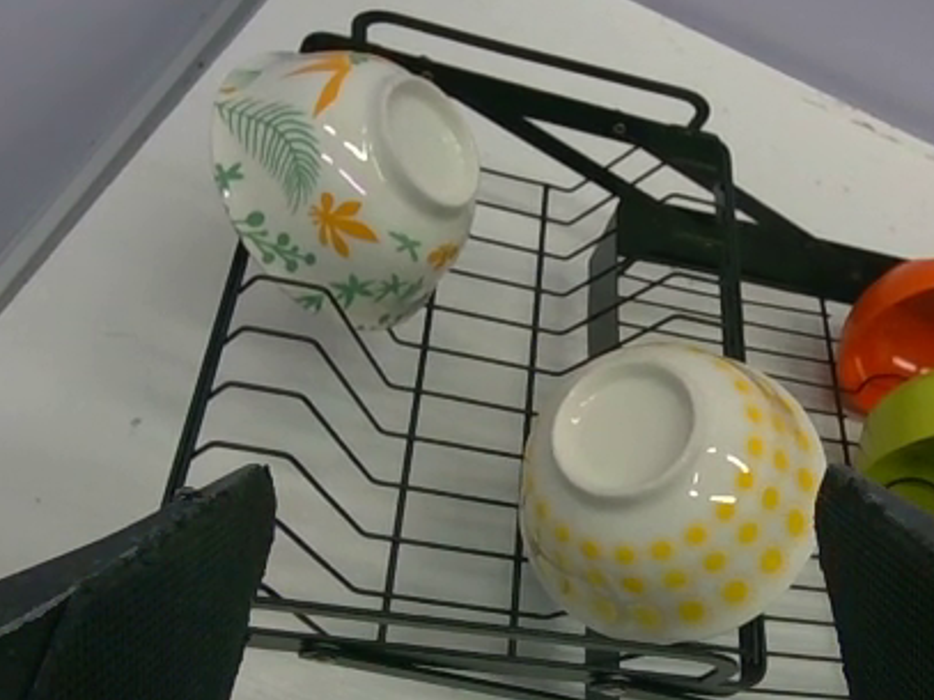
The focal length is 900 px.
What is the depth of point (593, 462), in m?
0.281
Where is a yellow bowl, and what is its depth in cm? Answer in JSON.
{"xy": [923, 450], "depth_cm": 44.0}
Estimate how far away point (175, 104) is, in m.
0.536
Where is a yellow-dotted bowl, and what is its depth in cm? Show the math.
Position in the image: (673, 467)
Edges: (649, 641), (690, 350)
Size in the image = sqrt((690 - 649)^2 + (641 - 350)^2) = 294 px
Real size: about 9.5 cm
Distance = focal length * real size / size in the image = 900 * 9.5 / 294 = 29.1 cm
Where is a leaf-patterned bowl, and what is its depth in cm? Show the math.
Position in the image: (343, 157)
Edges: (345, 51), (345, 313)
Size in the image = 313 - 51 = 262 px
Real size: about 9.0 cm
Distance = focal length * real size / size in the image = 900 * 9.0 / 262 = 30.9 cm
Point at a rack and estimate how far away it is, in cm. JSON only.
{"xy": [618, 232], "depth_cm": 46.0}
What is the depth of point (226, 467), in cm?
41.8
